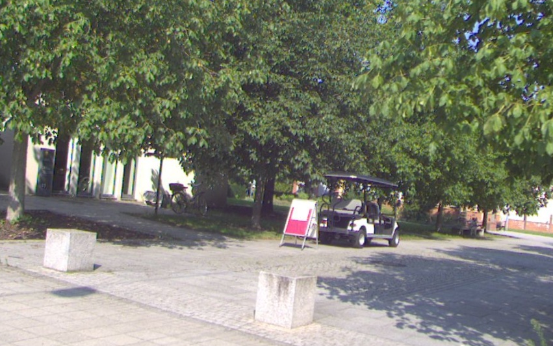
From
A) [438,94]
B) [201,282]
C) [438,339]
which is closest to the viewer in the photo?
[438,94]

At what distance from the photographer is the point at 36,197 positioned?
20801mm

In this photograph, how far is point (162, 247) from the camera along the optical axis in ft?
41.6

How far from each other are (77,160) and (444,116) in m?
17.8

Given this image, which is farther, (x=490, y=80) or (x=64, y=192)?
(x=64, y=192)

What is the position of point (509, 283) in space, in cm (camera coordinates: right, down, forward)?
(467, 213, 1254)

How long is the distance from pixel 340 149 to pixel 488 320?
31.6ft

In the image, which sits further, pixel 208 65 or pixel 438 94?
pixel 208 65

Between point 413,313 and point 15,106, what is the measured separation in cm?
658

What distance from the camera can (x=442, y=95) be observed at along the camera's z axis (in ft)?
20.2

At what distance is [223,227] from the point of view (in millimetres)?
18883

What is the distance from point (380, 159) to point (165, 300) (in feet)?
54.1

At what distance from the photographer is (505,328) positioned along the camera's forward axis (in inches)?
304

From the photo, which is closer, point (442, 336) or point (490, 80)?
point (490, 80)

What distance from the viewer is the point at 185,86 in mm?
10373

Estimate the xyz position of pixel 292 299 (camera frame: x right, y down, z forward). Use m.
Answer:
(0.17, 1.24, 6.46)

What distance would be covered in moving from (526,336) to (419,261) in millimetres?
7726

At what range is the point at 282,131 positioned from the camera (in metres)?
17.8

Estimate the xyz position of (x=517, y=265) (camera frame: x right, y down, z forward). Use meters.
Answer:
(6.84, 2.50, 17.79)

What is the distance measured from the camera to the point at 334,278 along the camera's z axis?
1061 cm

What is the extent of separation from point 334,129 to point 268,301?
10.5 meters

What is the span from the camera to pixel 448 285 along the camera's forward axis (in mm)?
11262

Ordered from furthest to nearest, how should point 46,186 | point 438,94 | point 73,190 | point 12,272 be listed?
point 73,190 > point 46,186 > point 12,272 > point 438,94
